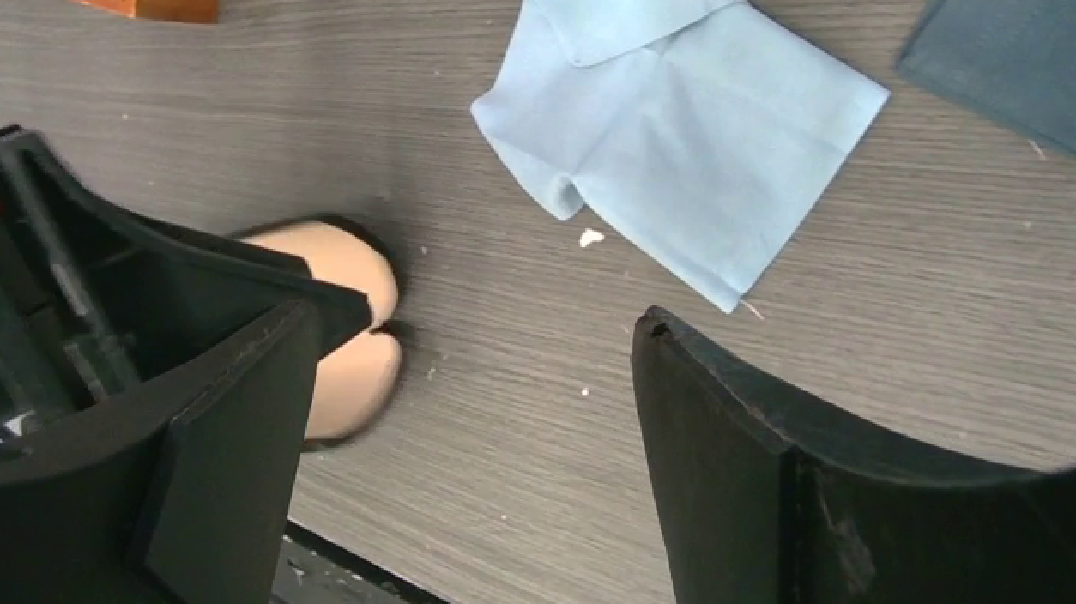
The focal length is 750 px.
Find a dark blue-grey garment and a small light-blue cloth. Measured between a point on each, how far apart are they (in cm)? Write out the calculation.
Dark blue-grey garment: pixel (1066, 38), depth ≈ 19.5 cm
Small light-blue cloth: pixel (666, 112), depth ≈ 25.8 cm
Offset in the image plane ≈ 9.2 cm
Depth offset = 25.8 - 19.5 = 6.3 cm
Straight-line distance = √(offset in the image plane² + depth offset²) = √(9.2² + 6.3²) = 11.2 cm
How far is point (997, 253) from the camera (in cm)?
21.5
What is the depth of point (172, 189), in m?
0.44
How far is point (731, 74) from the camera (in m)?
0.25
